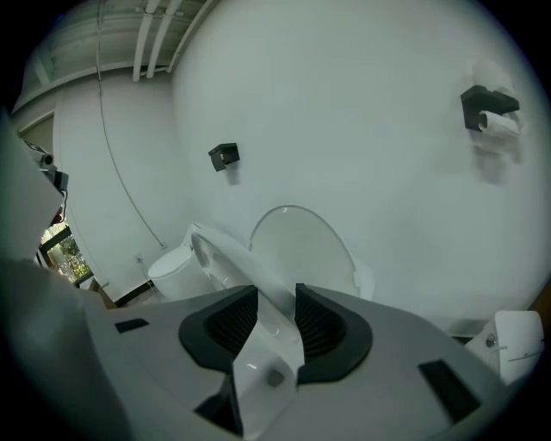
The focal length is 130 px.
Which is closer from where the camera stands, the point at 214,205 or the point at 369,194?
the point at 369,194

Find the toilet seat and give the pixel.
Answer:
(238, 263)

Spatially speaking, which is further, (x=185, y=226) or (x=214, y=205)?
(x=185, y=226)

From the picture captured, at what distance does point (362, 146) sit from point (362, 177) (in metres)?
0.098

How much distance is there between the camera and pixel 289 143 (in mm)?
471

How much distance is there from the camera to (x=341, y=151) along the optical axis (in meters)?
0.371

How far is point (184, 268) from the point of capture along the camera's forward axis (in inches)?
30.45

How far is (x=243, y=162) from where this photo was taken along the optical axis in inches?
26.29

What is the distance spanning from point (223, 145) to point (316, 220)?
644mm

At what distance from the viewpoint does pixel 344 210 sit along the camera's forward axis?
0.445 m

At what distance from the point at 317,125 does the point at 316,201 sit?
28.5cm

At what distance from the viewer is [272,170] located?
57.7 centimetres

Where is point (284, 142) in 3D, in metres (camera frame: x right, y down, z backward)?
(0.033, -0.319, -0.482)

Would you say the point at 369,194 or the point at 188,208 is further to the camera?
the point at 188,208

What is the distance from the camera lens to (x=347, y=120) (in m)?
0.315

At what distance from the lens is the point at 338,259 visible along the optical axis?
0.700 ft

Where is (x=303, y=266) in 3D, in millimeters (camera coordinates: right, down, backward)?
(58, 99, -267)

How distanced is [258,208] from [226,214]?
40.5 centimetres
